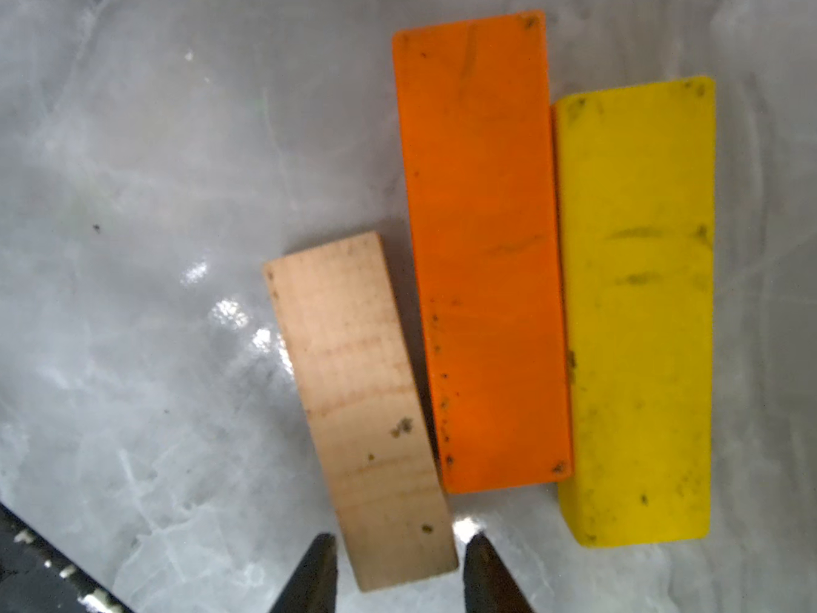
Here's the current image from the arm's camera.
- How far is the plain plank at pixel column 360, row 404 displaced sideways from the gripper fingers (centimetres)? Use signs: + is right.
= -0.9
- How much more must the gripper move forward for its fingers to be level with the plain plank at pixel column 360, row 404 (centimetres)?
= 0.9
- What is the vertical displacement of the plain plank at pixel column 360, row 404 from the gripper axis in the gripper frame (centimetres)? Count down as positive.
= -3.4
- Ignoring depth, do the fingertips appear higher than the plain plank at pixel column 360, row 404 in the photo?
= no
